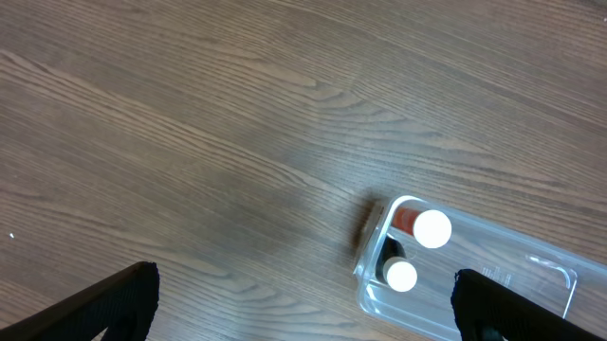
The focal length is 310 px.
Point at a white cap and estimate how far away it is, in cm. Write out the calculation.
Position in the image: (432, 223)
Endpoints: (413, 229), (450, 229)
Apparent size = 450 - 413 = 37 px
Physical size ~ 3.4 cm
Depth = focal length * physical size / apparent size = 310 * 3.4 / 37 = 28.5 cm
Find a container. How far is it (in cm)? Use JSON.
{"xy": [546, 274], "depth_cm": 42.1}
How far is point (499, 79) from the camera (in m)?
0.43
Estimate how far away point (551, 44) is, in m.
0.43
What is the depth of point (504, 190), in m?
0.42
